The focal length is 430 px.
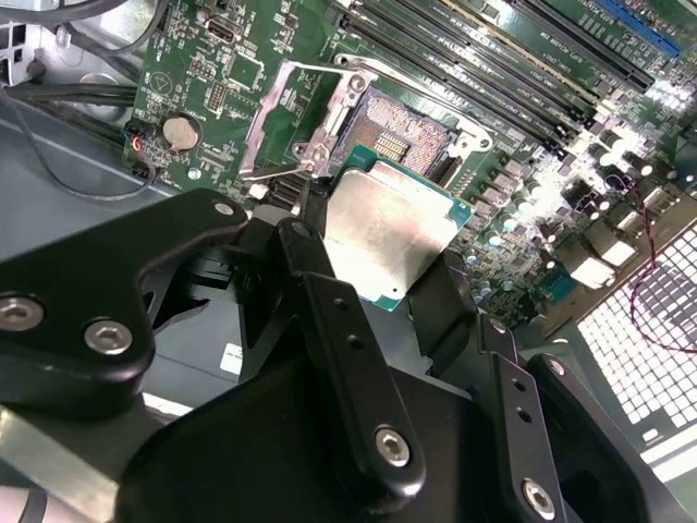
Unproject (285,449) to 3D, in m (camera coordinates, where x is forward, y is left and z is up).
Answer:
(0.066, 0.009, -0.029)

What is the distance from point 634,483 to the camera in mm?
88

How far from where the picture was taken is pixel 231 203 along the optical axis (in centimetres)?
11.1

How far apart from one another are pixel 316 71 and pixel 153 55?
0.089 metres

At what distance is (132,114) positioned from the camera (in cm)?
25.2

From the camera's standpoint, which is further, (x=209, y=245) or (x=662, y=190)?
(x=662, y=190)

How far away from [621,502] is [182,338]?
173mm

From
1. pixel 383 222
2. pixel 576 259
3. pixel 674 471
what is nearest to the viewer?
pixel 383 222

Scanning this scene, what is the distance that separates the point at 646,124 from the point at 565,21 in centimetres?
8.3

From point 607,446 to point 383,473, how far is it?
2.56 inches

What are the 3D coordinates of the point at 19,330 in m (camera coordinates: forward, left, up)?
(0.057, 0.044, -0.010)

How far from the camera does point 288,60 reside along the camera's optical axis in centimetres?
22.9

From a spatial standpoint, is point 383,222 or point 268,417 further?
point 383,222

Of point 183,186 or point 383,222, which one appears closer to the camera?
point 383,222

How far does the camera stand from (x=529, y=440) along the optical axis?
0.082m

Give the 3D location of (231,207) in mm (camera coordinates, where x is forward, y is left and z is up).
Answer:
(109, 29, 13)

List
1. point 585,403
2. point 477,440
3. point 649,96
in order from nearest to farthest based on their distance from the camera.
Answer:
point 477,440 < point 585,403 < point 649,96

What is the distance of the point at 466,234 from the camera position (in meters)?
0.285

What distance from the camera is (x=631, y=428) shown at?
0.225 meters

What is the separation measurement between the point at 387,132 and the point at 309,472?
0.215 meters

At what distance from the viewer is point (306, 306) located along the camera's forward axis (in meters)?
0.087

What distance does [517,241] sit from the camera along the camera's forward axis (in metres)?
0.292

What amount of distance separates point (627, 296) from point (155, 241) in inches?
10.72
